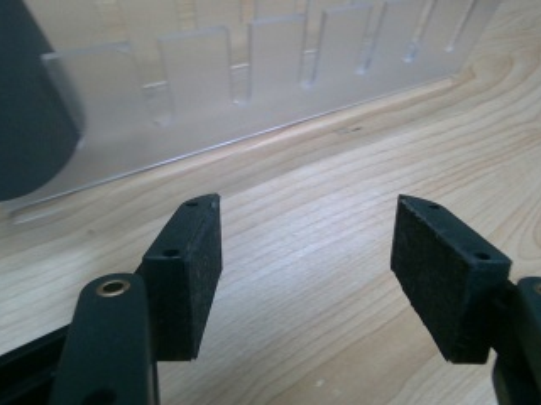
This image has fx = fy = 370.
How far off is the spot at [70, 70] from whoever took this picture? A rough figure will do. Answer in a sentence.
As far as I can tell, the spot at [70, 70] is 13 cm from the camera.

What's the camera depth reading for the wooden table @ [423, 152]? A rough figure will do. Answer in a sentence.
Looking through the camera, the wooden table @ [423, 152] is about 22 cm away.

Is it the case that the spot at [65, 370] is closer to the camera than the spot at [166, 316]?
Yes

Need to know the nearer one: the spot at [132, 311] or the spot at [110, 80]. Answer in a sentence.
Of the spot at [110, 80] and the spot at [132, 311], the one nearer the lens is the spot at [132, 311].

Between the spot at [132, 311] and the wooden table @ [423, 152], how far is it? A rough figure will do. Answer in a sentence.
The direct distance between the wooden table @ [423, 152] and the spot at [132, 311] works out to 20 cm.

